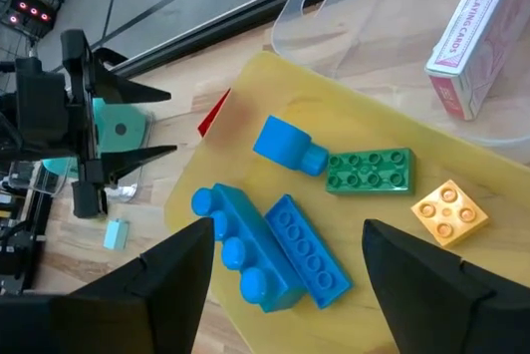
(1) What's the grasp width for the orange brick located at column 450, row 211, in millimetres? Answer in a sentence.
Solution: To grasp the orange brick located at column 450, row 211, the gripper must open about 33 mm.
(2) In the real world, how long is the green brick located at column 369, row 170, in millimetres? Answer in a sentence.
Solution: In the real world, the longest dimension of the green brick located at column 369, row 170 is about 68 mm.
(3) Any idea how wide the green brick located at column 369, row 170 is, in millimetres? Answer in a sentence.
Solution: The estimated width of the green brick located at column 369, row 170 is 32 mm.
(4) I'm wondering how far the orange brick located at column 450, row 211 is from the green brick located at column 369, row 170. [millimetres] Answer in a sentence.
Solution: The straight-line distance between the green brick located at column 369, row 170 and the orange brick located at column 450, row 211 is 62 mm.
